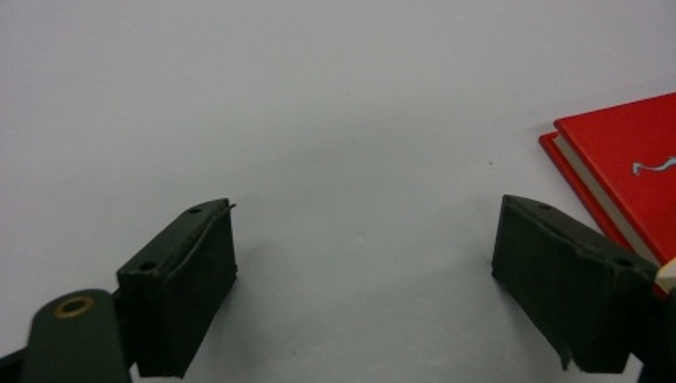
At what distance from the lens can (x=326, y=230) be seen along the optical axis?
109mm

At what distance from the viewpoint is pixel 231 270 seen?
0.100 m

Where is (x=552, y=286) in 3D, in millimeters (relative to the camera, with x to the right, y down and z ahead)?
(42, 19, 68)

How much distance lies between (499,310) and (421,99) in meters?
0.081

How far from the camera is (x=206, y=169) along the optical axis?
123mm

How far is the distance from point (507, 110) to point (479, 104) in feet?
0.035

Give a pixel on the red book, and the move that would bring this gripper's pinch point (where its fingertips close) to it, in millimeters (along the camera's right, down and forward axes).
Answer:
(630,168), offset (78, -15, -10)

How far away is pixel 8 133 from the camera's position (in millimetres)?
134

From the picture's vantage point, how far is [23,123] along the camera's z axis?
13.6 cm

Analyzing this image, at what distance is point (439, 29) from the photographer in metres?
0.157

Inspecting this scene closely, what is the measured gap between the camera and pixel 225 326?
0.315ft

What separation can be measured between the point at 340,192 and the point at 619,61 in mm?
131

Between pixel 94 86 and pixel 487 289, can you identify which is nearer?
pixel 487 289

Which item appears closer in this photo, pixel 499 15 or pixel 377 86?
pixel 377 86

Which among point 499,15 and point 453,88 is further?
point 499,15

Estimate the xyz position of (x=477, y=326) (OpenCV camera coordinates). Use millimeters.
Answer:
(38, 36, 93)

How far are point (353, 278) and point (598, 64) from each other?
136mm

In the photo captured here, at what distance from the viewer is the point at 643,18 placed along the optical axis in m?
0.157
